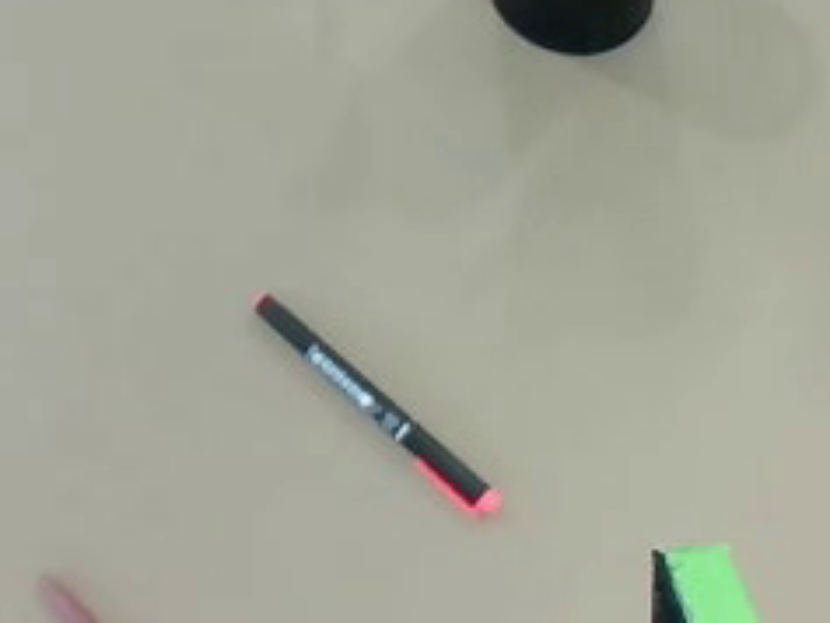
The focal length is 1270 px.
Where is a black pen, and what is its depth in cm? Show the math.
Location: (432, 456)
Endpoints: (257, 307), (495, 514)
Span in pixels = √((495 − 257)² + (514 − 307)²) = 315 px
Actual span ≈ 13.5 cm
Depth = focal length × actual span / span in pixels = 1270 × 13.5 / 315 = 54.4 cm
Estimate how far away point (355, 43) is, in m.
0.604
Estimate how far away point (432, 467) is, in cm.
52.0
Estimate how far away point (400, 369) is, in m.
0.543
